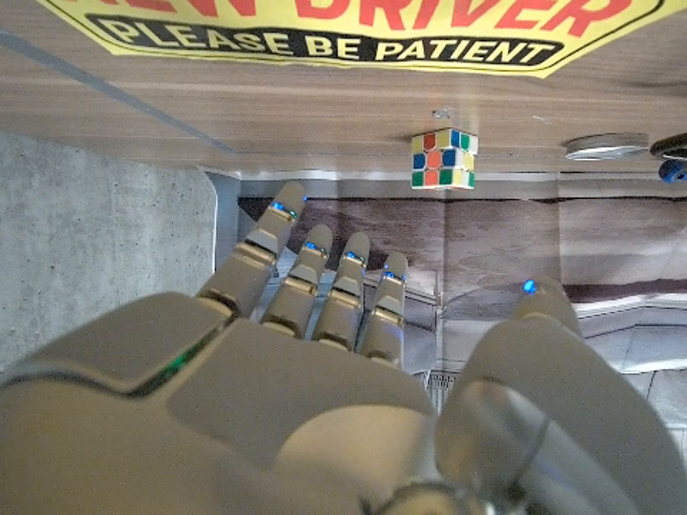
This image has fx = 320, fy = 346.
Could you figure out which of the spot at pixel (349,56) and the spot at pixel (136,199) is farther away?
The spot at pixel (136,199)

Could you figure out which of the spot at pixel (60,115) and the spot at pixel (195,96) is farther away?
The spot at pixel (60,115)

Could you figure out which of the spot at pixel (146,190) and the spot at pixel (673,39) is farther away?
The spot at pixel (146,190)

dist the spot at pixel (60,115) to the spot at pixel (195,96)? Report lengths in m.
Around 0.171 m

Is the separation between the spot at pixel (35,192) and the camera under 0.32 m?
No

